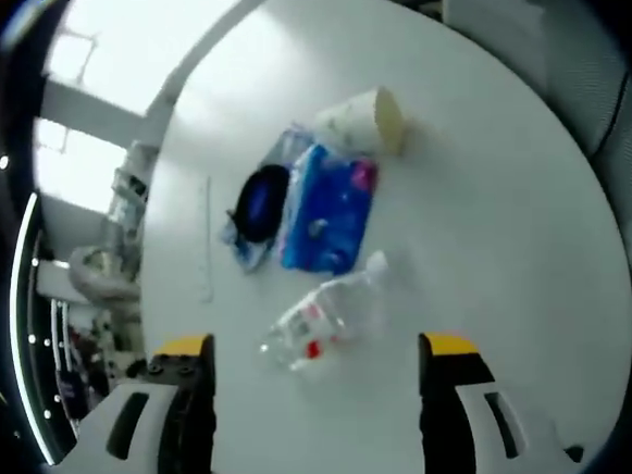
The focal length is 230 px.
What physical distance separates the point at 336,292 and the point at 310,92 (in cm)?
32.6

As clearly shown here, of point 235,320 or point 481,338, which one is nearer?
point 481,338

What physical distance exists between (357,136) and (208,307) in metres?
0.37

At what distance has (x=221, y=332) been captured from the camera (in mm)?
340

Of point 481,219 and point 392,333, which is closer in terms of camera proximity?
point 481,219

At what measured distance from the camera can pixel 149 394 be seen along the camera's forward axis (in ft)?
0.16

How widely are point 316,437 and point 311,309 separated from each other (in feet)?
0.61

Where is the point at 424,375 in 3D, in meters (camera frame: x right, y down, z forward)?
(0.048, 0.061, 0.080)

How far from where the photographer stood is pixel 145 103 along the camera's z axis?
170.2 cm

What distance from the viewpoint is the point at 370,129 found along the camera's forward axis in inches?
7.50

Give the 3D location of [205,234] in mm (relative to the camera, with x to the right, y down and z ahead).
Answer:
(-223, -6, 428)

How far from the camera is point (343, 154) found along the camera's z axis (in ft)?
0.74

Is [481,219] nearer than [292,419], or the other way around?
[481,219]

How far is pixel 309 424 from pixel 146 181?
2343 mm

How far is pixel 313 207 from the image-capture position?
0.23m

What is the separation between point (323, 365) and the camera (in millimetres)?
225

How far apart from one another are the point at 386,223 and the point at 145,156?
2398 mm

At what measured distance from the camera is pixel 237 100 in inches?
20.04

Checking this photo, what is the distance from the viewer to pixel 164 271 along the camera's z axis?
550mm

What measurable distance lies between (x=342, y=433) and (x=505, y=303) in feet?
0.71

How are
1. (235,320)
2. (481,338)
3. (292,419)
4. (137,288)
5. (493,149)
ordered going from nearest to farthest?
1. (481,338)
2. (493,149)
3. (292,419)
4. (235,320)
5. (137,288)

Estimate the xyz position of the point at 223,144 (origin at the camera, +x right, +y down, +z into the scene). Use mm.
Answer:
(-215, -218, 478)

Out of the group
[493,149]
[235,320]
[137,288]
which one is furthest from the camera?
[137,288]
